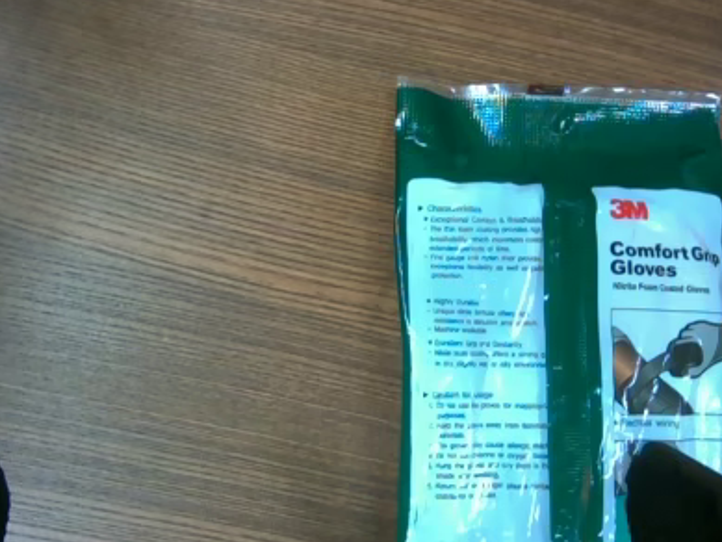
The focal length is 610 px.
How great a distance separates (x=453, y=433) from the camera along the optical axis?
219mm

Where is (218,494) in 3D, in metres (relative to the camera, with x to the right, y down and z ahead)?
(-0.053, 0.083, 0.221)

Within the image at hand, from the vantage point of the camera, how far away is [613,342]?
0.229 meters

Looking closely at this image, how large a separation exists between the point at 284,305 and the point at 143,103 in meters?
0.099

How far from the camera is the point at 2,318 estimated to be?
0.717 feet

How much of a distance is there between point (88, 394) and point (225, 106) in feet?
0.405

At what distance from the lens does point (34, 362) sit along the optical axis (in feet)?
0.716

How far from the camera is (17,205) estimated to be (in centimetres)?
22.4

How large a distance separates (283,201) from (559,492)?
0.486 feet

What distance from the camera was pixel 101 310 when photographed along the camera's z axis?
223 mm

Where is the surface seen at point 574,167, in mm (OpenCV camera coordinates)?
(84, -41, 244)

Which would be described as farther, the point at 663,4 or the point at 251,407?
the point at 663,4

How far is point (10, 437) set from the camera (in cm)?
21.4

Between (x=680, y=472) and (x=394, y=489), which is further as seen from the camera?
(x=394, y=489)

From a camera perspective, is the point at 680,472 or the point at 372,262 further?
the point at 372,262

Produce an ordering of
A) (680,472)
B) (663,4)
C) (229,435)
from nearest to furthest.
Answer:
(680,472) → (229,435) → (663,4)

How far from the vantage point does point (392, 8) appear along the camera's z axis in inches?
9.92

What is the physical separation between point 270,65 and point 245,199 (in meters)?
0.057

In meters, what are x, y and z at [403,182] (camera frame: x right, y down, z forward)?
(0.016, -0.034, 0.236)

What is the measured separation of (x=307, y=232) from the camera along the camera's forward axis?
0.776 feet

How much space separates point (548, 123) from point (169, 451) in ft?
0.646

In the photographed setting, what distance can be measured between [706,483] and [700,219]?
0.190 m

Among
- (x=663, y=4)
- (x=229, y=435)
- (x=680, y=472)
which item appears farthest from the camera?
(x=663, y=4)
